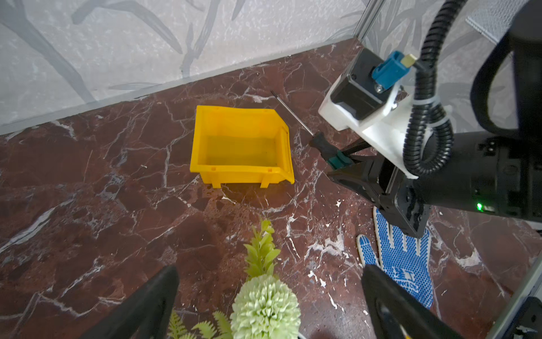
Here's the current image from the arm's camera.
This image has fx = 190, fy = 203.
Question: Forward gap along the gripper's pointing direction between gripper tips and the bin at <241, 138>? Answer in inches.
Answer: 13.0 inches.

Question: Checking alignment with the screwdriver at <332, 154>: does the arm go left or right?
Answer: Right.

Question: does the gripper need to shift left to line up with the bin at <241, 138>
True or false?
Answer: True.

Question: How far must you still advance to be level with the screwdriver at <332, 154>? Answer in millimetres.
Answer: 170 millimetres.

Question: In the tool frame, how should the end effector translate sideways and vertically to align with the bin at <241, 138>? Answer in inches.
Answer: 2.4 inches to the left and 1.7 inches down.

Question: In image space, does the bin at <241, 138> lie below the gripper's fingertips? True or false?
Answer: False.

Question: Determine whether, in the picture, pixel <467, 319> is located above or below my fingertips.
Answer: Below.

